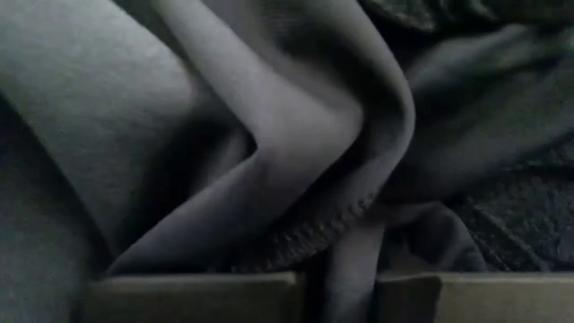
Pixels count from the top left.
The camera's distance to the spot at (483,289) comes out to 3.3 centimeters.
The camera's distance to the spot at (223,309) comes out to 3.5 centimeters.
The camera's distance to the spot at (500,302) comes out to 3.4 centimeters.
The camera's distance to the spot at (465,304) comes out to 3.4 centimeters.
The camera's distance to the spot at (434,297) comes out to 3.5 centimeters.
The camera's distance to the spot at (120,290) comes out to 3.4 centimeters.
